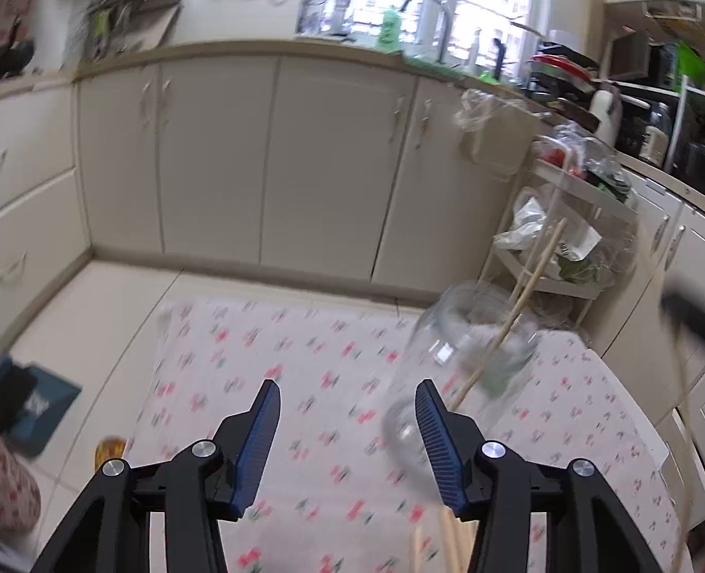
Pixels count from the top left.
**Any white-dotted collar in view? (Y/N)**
N

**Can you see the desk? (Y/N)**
Y

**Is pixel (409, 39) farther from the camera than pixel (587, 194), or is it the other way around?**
pixel (409, 39)

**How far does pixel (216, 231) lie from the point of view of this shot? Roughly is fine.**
990 mm

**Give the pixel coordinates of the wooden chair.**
no wooden chair in view

